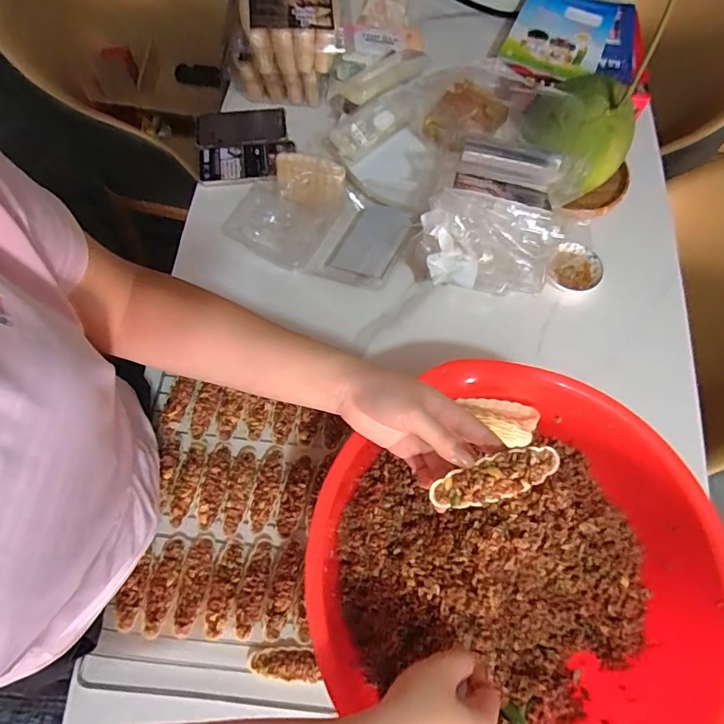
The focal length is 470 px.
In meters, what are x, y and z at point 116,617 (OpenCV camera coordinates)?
(-0.280, 0.291, 0.532)

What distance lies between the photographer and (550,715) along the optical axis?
0.45m

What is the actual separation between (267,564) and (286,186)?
0.56m

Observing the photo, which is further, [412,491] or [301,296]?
[301,296]

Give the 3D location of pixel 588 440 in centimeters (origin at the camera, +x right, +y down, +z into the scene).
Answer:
(25.4, 8.8, 52.2)

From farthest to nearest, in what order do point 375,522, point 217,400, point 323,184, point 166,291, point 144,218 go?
1. point 144,218
2. point 323,184
3. point 217,400
4. point 375,522
5. point 166,291

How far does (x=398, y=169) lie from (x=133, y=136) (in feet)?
2.03

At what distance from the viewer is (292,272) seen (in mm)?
745

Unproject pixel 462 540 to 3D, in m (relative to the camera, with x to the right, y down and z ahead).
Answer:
(0.097, 0.171, 0.447)

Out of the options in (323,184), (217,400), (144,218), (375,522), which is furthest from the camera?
(144,218)

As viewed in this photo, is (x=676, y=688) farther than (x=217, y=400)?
No

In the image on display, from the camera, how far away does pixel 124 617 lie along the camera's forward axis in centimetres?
53.1

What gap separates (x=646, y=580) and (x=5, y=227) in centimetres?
64.2

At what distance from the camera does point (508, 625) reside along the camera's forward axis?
0.48 m

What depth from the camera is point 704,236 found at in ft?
2.94

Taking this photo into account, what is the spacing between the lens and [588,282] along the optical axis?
72.9 cm

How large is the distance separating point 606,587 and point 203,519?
456 millimetres

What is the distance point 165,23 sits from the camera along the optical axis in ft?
4.03

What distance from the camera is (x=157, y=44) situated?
125.6 centimetres

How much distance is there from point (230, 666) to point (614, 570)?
43.1 cm

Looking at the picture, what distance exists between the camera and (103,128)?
3.204 feet

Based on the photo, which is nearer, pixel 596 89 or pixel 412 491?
pixel 412 491

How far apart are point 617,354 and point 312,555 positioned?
0.58 metres
